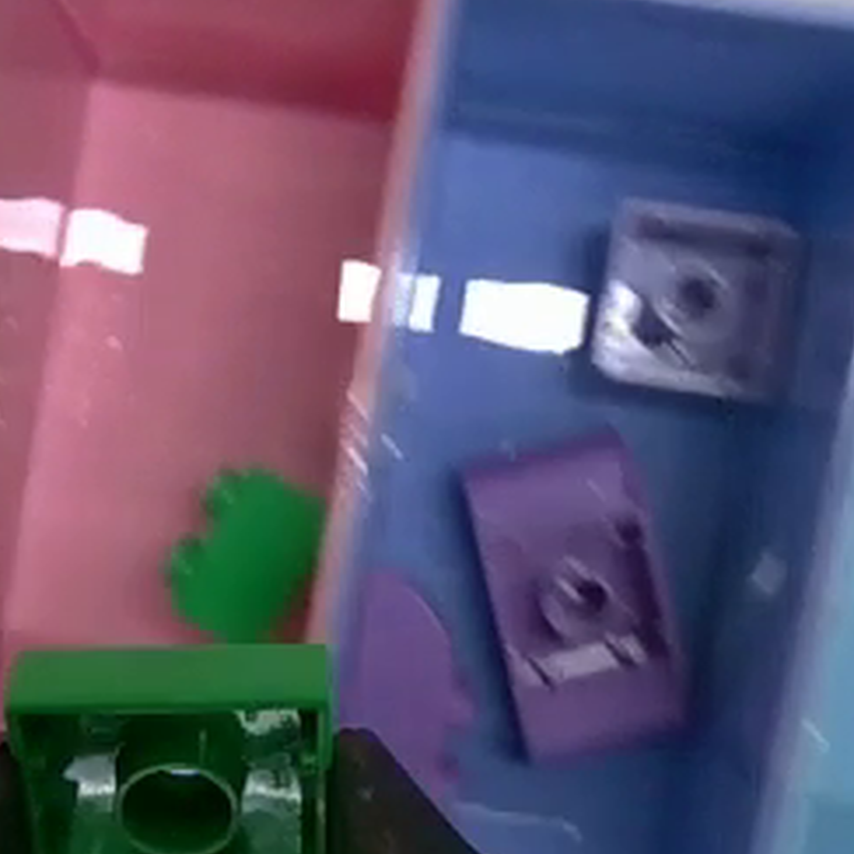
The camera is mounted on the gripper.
After a 180-degree roll of the camera about its lens axis, is the green lego seen at (176, 764) pictured to the right or left of the purple brick seen at (565, 547)? Answer in JSON.
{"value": "right"}

In a photo editor, should I drag the purple brick seen at (565, 547) right or left to bring it horizontally closer to the green lego seen at (176, 764)? Answer in JSON.
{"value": "left"}

If the picture were mirrored top-to-bottom, would the green lego seen at (176, 764) then sit nearer the top edge than the purple brick seen at (565, 547)? Answer in JSON.
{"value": "yes"}

